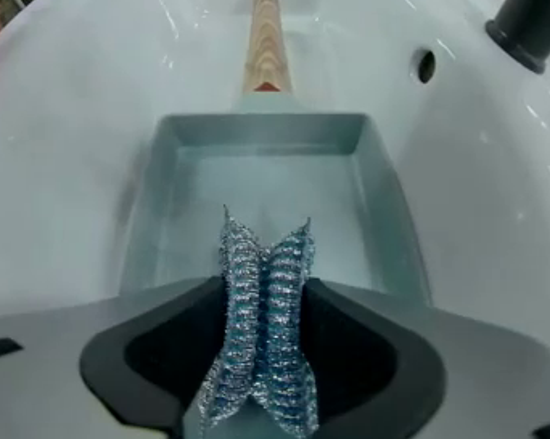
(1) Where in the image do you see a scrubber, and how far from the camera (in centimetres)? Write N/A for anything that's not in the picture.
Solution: (261,262), 10.8 cm
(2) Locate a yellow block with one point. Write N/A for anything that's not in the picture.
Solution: N/A
